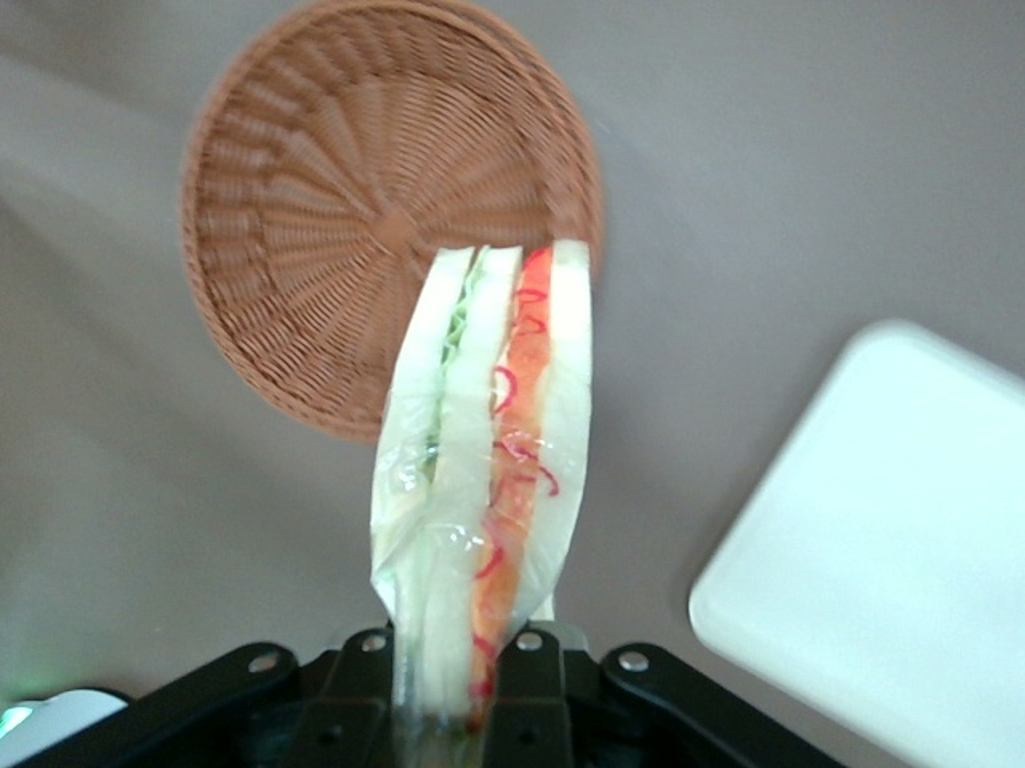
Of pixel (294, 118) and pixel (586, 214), pixel (294, 118) is lower.
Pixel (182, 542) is 0 mm above the table.
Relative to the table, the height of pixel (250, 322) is 32 mm.
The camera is 451 mm above the table.
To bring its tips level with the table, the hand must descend 301 mm.
